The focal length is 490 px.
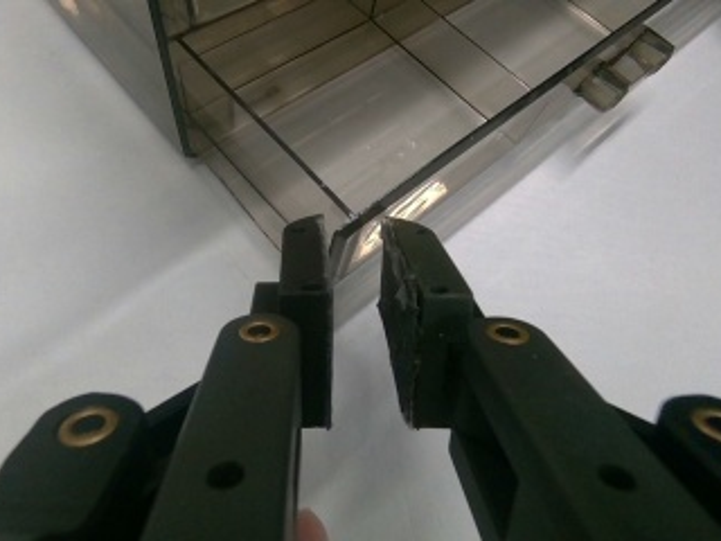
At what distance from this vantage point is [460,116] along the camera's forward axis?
0.160m

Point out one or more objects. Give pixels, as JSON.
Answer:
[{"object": "box lid", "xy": [474, 136]}]

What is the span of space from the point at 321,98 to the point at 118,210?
0.230 ft

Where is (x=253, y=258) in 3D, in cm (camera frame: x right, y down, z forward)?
(-2.8, -0.3, 12.6)

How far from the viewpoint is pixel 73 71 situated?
0.465ft

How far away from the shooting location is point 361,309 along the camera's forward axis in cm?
11.5

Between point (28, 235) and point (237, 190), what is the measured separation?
0.177 feet

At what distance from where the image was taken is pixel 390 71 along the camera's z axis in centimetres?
16.3

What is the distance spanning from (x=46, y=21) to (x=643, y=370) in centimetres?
20.4

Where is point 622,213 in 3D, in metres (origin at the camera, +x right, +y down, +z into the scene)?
(0.079, -0.017, 0.154)

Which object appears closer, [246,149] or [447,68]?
[246,149]

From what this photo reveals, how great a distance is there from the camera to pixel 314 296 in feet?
0.248

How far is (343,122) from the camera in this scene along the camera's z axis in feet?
0.493

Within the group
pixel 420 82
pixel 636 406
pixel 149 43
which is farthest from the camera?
pixel 420 82

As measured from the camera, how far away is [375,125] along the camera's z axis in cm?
15.2

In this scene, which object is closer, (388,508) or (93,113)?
(388,508)

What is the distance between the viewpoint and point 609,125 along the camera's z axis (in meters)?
0.170

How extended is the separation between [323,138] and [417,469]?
95 mm
